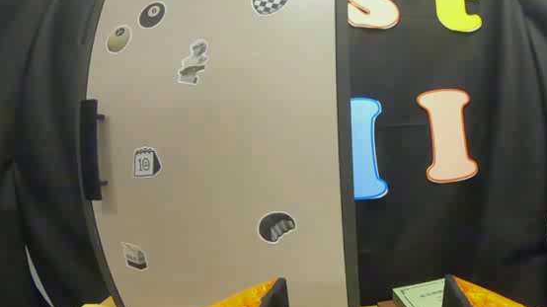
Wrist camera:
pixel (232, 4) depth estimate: 14.6 in
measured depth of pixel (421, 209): 38.9 in
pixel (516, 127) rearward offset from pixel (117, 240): 11.9 in
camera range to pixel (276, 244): 14.8 in
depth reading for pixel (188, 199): 15.4 in
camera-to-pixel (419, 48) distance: 36.5 in
